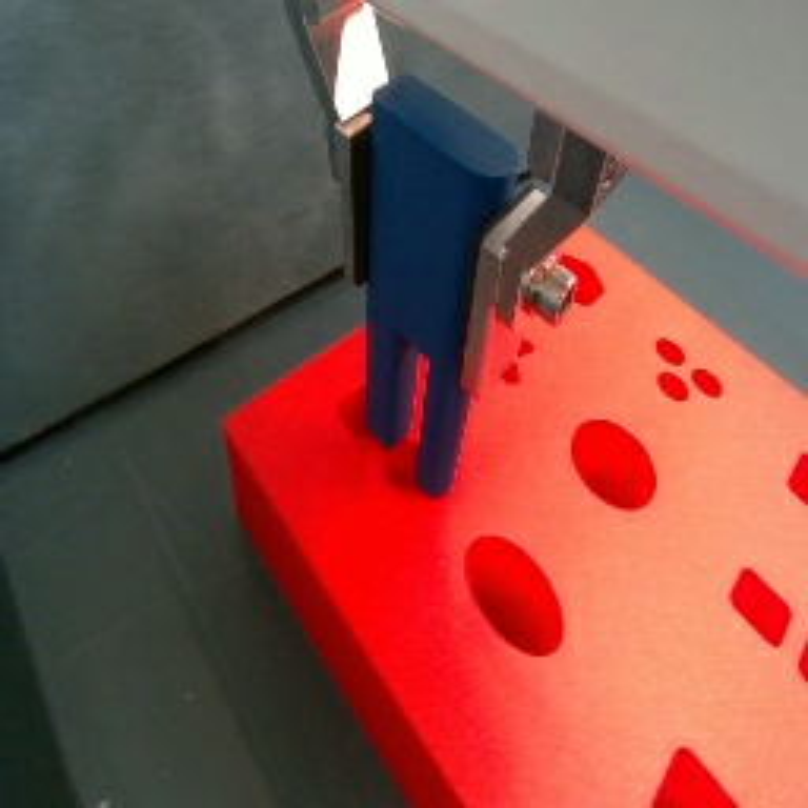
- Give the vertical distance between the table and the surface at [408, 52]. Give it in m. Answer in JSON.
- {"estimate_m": 0.077}
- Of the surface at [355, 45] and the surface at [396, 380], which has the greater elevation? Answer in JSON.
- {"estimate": "surface at [355, 45]"}
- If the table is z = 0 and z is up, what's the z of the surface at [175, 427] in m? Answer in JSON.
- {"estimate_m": 0.000}
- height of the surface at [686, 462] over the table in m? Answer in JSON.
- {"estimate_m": 0.050}
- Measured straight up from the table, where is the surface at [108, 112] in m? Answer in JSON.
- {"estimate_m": 0.080}
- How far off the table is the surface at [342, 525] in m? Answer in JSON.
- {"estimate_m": 0.049}
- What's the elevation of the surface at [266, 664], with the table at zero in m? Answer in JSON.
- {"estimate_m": 0.000}
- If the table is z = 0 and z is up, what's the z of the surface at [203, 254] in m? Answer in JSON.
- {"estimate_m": 0.033}
